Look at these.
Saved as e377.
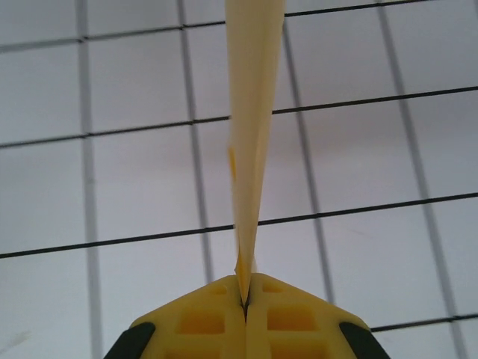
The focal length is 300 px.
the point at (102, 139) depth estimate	27 cm
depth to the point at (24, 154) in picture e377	27 cm
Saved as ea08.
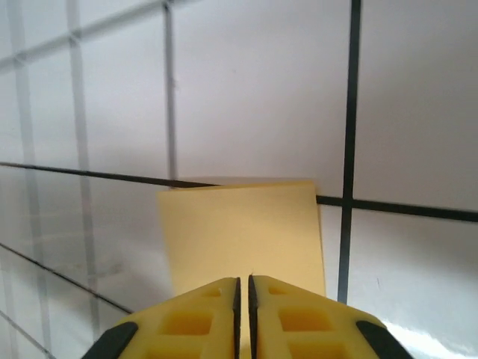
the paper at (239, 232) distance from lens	15 cm
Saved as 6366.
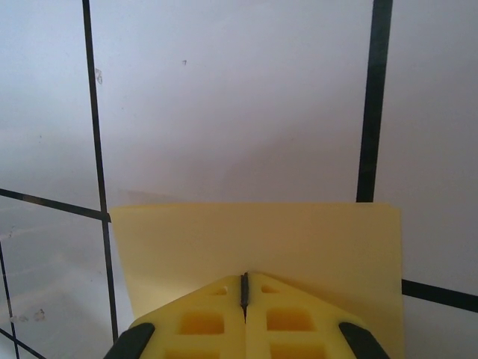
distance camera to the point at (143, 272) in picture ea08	20 cm
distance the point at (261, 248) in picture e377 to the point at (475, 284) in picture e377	19 cm
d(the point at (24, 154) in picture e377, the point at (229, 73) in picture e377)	21 cm
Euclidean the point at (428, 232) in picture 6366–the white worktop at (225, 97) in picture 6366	6 cm
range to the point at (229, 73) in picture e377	28 cm
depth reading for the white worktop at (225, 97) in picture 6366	9 cm
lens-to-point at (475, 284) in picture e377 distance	25 cm
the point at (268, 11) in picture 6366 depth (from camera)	8 cm
